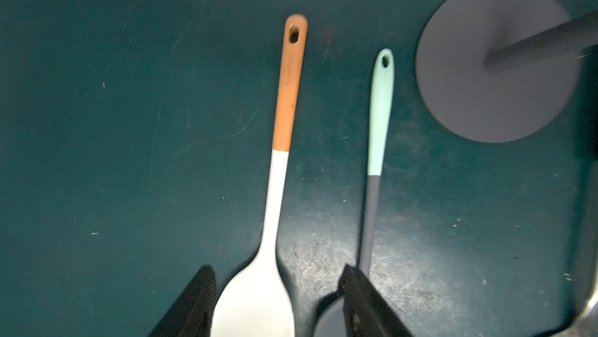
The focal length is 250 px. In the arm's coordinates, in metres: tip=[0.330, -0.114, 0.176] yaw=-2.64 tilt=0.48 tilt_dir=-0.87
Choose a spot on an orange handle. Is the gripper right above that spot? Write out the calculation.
Orange handle: at (296, 25)
Spot straight below the gripper: (294, 191)
Offset right in the image ≈ 0.003 m
Offset up in the image ≈ 0.151 m
Image right, in the arm's axes = (cos(yaw), sin(yaw)) = (cos(-2.64), sin(-2.64)) = (-0.877, -0.481)
Image up, in the arm's axes = (-sin(yaw), cos(yaw)) = (0.481, -0.877)
Move = offset right × image right + offset up × image up = 0.003 × (-0.877, -0.481) + 0.151 × (0.481, -0.877) = (0.070, -0.134) m
Target = tip + move = (0.330, -0.114) + (0.070, -0.134) = (0.400, -0.248) m
Length of the move = √(0.070² + (-0.134)²) = 0.151 m
Lined up (within 0.02 m)? 0.151 ≥ 0.02, so no
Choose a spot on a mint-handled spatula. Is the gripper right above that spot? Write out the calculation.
Mint-handled spatula: at (331, 335)
Spot straight below the gripper: (294, 191)
Offset right in the image ≈ 0.036 m
Offset up in the image ≈ -0.136 m
Image right, in the arm's axes = (cos(yaw), sin(yaw)) = (cos(-2.64), sin(-2.64)) = (-0.877, -0.481)
Image up, in the arm's axes = (-sin(yaw), cos(yaw)) = (0.481, -0.877)
Move = offset right × image right + offset up × image up = 0.036 × (-0.877, -0.481) + (-0.136) × (0.481, -0.877) = (-0.097, 0.102) m
Target = tip + move = (0.330, -0.114) + (-0.097, 0.102) = (0.233, -0.012) m
Length of the move = √((-0.097)² + 0.102²) = 0.141 m
Lined up (within 0.02 m)? 0.141 ≥ 0.02, so no
